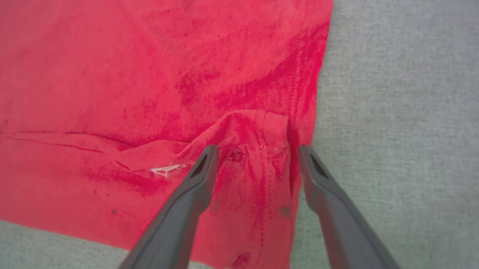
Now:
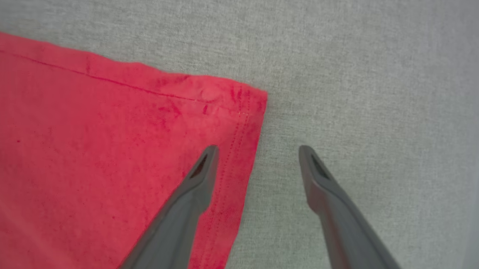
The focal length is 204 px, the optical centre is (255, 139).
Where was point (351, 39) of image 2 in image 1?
[453, 15]
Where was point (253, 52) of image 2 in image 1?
[353, 38]
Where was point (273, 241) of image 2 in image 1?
[404, 239]
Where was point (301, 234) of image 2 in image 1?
[438, 232]
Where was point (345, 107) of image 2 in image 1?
[464, 81]
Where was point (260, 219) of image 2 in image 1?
[385, 211]
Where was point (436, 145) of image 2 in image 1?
out of view
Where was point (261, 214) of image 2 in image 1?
[385, 205]
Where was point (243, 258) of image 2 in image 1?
hidden
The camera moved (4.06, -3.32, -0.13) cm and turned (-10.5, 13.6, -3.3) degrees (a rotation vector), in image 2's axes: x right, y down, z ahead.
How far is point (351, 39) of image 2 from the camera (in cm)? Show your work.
Match in image 1: (453, 15)
Lens distortion: too large to triangulate
Depth by eye ~ 15.0 cm
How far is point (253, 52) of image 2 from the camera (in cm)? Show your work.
Match in image 1: (353, 38)
Lens distortion: small
With the camera's turn undone = (353, 38) rotated by (10.5, -13.6, 3.3) degrees = (312, 3)
Parallax in x = 312 - 253 = 59 px
Pixels from centre = 312 - 255 = 57 px
Depth = (focal length * move right - pixels from centre * move ahead) / parallax = (204 * 4.06 - 57 * (-0.13)) / 59 = (828.24 - (-7.41)) / 59 = 835.65 / 59 = 14.2 cm
